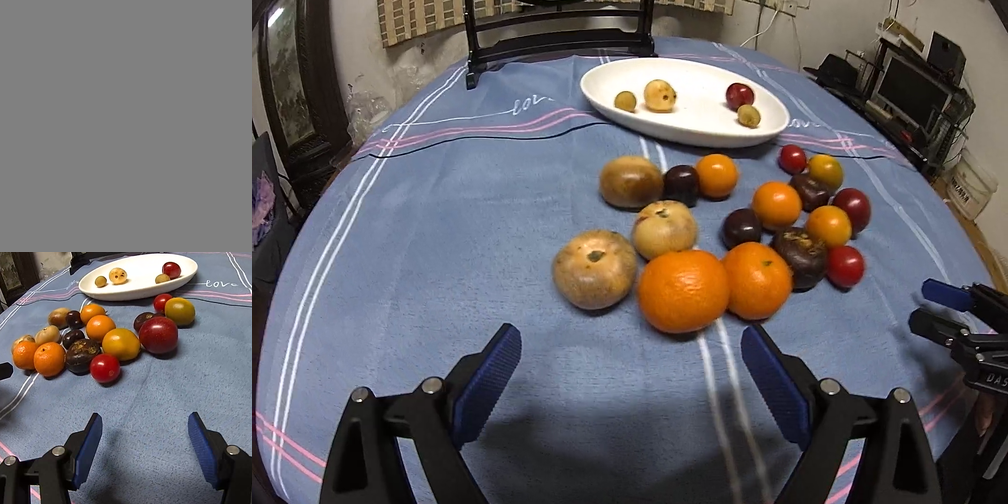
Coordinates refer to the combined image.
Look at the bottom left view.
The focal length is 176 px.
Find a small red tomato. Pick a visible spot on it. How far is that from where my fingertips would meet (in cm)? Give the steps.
Where the fingertips would meet: pixel (147, 420), depth ≈ 12.9 cm
Small red tomato: pixel (105, 368), depth ≈ 16.2 cm
Forward = object depth - fingertip depth = 16.2 - 12.9 = 3.3 cm
Right of the fingertips ≈ -3.9 cm
Down from the fingertips ≈ -4.0 cm
Straight-line distance = √(forward² + right² + down²) = √(3.3² + (-3.9)² + (-4.0)²) = 6.5 cm
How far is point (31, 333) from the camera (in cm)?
28.8
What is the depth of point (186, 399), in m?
0.152
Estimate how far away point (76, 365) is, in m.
0.180
